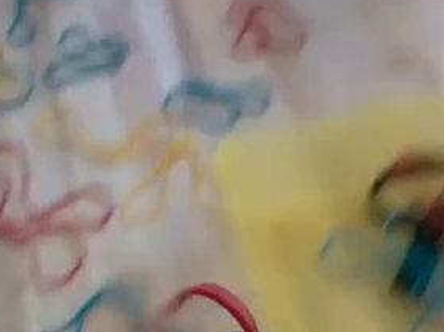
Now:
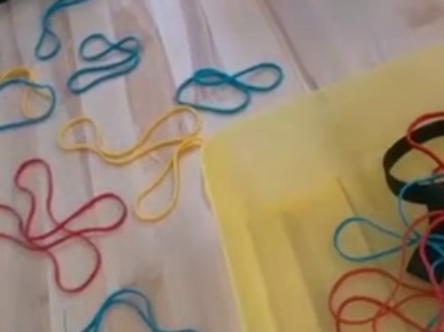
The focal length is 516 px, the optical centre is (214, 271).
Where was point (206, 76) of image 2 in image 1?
[195, 88]
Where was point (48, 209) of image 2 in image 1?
[23, 199]
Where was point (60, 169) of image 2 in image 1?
[38, 160]
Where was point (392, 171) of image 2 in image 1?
[377, 201]
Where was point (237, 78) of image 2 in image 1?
[227, 94]
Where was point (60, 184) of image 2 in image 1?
[38, 175]
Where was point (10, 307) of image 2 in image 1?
out of view
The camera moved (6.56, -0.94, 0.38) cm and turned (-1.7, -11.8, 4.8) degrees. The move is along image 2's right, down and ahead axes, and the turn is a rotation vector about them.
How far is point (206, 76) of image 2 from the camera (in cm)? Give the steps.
Match in image 1: (195, 88)
Lens distortion: small
Corrected for the turn = (195, 88) rotated by (1.7, 11.8, -4.8) degrees = (286, 66)
Disparity in x = 286 - 206 = 80 px
Pixels from centre = 286 - 214 = 72 px
Depth = (focal length * move right - pixels from centre * move ahead) / disparity = (516 * 6.56 - 72 * 0.38) / 80 = (3384.96 - 27.36) / 80 = 3357.6 / 80 = 42.0 cm
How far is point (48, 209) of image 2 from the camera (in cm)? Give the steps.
Match in image 1: (23, 199)
Lens distortion: small
Corrected for the turn = (23, 199) rotated by (1.7, 11.8, -4.8) degrees = (131, 199)
Disparity in x = 131 - 48 = 83 px
Pixels from centre = 131 - 214 = -83 px
Depth = (focal length * move right - pixels from centre * move ahead) / disparity = (516 * 6.56 - (-83) * 0.38) / 83 = (3384.96 - (-31.54)) / 83 = 3416.5 / 83 = 41.2 cm
